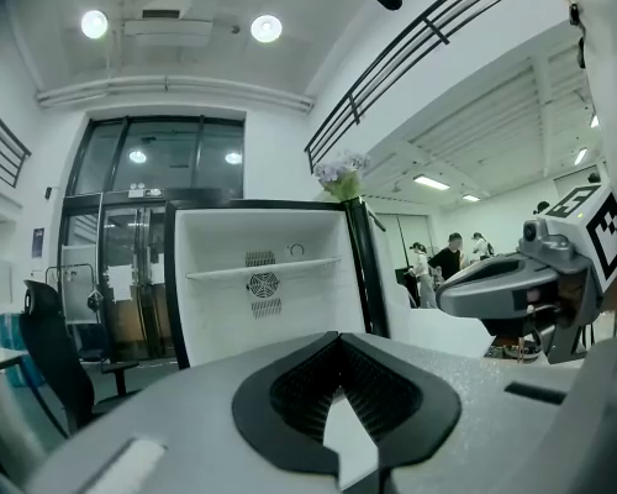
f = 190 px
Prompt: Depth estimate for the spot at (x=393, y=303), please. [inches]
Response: 17.9 inches

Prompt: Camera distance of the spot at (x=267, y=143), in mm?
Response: 3562 millimetres

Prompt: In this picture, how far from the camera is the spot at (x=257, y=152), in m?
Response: 3.463 metres

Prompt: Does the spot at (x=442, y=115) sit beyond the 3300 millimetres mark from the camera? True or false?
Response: false

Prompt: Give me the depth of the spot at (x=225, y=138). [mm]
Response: 3551 millimetres

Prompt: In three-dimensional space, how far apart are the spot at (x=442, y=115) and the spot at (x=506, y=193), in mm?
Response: 4685 millimetres

